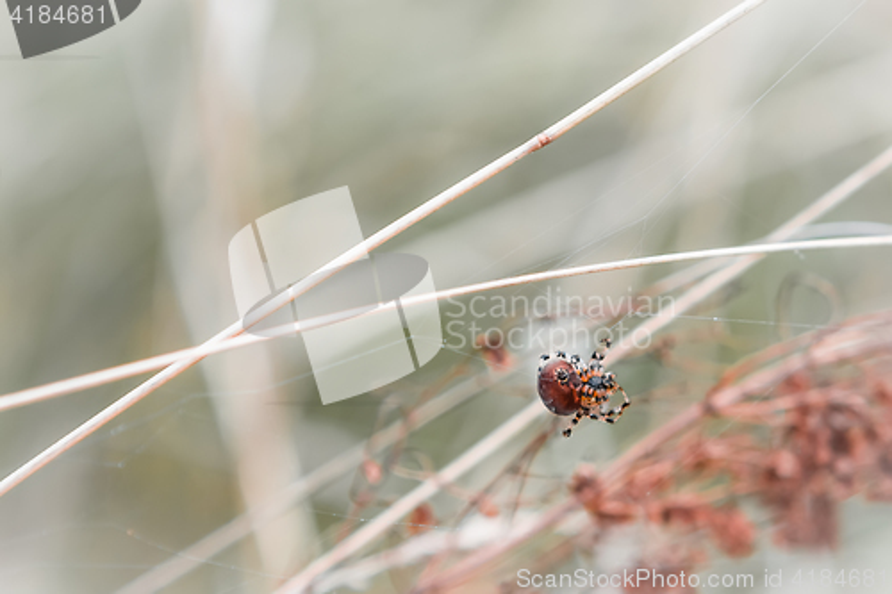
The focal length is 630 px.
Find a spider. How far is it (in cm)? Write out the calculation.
Pixel: (578, 387)
Opposite edges: (539, 370), (627, 407)
Size in pixels = √((627 - 539)² + (407 - 370)²) = 95 px
Real size ≈ 1.7 cm
Depth = focal length · real size / size in pixels = 630 · 1.7 / 95 = 11.3 cm
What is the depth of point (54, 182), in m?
0.156
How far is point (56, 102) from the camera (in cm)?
15.4
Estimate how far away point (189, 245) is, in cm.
15.4
